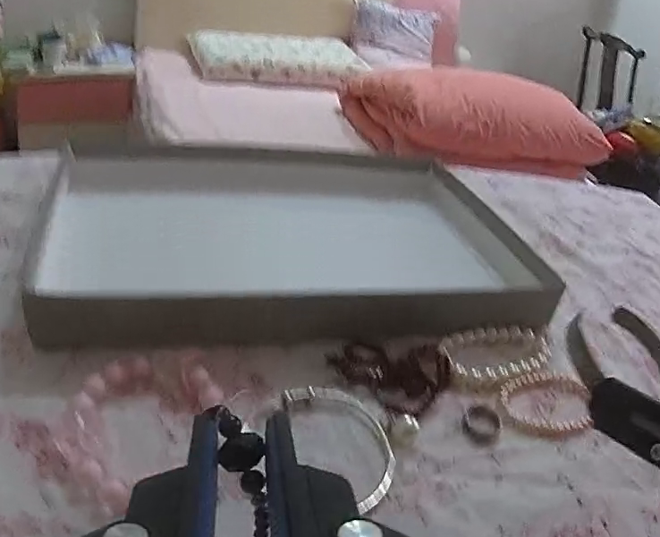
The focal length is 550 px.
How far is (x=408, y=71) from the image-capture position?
151.9cm

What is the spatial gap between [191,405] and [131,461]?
42 millimetres

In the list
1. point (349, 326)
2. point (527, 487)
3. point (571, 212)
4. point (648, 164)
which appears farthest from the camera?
point (648, 164)

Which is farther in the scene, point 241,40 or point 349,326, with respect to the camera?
point 241,40

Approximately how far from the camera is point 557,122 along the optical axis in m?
1.45

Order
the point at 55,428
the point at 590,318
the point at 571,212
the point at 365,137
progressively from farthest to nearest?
the point at 365,137 > the point at 571,212 > the point at 590,318 > the point at 55,428

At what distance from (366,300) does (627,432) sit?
16.1 cm

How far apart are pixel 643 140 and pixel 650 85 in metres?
0.74

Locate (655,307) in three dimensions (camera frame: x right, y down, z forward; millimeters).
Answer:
(295, 30, 430)

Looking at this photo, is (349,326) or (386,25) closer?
(349,326)

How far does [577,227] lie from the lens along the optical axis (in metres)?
0.54

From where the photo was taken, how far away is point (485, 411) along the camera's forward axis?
0.910 feet

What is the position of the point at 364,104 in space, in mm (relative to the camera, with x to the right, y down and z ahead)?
(116, -506, 1651)

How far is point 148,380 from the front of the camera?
0.25 metres

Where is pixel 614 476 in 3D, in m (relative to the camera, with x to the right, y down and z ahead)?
(0.159, 0.108, 0.255)

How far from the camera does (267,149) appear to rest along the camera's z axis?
0.45 metres

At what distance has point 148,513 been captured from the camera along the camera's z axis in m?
0.07

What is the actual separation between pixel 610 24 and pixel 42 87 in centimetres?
310.4

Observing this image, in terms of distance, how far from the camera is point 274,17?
2.17 m

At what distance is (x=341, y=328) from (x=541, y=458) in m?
0.13

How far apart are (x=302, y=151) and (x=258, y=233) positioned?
0.358 feet

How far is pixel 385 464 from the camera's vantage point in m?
0.24

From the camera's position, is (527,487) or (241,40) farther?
(241,40)
